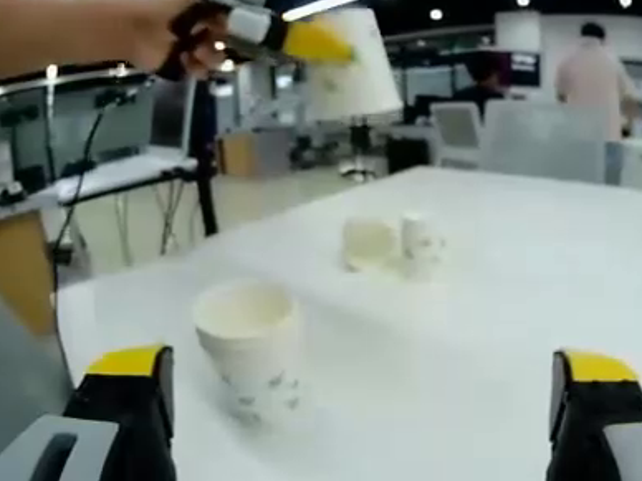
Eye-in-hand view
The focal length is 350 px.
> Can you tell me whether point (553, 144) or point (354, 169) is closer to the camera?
Point (553, 144).
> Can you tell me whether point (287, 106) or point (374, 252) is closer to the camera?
Point (374, 252).
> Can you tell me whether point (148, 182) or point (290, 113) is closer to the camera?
Point (148, 182).
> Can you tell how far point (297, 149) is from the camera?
5.75 meters.
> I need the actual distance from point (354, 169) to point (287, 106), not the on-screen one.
1.61 meters.
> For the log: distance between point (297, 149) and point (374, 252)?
5.50 meters.
